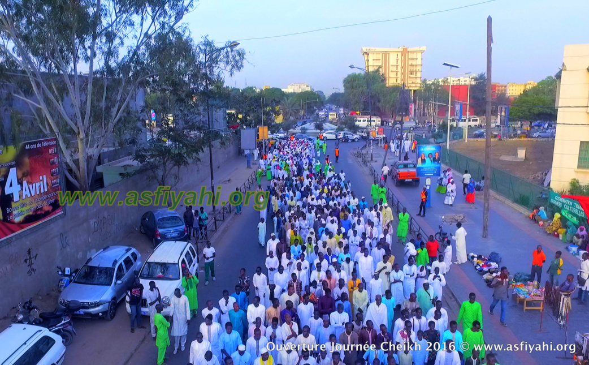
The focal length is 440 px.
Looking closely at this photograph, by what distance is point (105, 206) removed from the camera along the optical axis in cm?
1411

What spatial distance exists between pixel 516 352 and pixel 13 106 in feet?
57.3

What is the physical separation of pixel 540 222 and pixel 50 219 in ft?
52.1

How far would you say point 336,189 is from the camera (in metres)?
17.3

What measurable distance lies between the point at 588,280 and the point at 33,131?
17719 mm

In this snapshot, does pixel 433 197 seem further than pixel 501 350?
Yes

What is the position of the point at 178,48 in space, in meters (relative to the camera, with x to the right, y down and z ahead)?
(-4.31, -5.00, 16.59)

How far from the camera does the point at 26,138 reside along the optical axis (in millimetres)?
12938

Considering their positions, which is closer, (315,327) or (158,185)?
(315,327)

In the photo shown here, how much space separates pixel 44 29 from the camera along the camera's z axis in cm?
1351

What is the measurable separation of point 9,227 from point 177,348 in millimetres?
4819

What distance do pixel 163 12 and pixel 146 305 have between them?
11.1 m

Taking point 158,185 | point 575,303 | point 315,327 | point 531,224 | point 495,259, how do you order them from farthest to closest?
point 158,185
point 531,224
point 495,259
point 575,303
point 315,327

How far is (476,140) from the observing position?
50781 mm

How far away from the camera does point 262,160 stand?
95.3 feet

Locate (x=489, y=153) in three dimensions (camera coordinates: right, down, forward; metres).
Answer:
(6.78, -1.02, 15.47)

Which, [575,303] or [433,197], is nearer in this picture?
[575,303]

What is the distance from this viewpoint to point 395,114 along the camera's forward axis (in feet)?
90.4

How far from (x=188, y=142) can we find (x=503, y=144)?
3658 cm

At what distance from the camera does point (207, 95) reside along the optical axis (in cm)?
1820

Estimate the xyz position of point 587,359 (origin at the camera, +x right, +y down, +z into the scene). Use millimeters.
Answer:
(4542, 2747, 6902)

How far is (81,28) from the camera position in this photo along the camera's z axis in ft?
44.7

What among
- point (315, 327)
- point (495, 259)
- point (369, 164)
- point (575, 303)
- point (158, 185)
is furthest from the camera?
point (369, 164)
